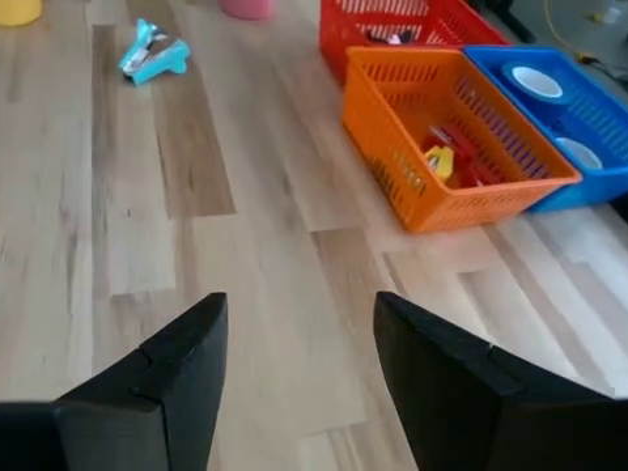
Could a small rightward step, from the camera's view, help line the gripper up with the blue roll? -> Yes
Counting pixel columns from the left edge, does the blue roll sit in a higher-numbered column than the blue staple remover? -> Yes
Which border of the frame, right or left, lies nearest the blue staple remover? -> Left
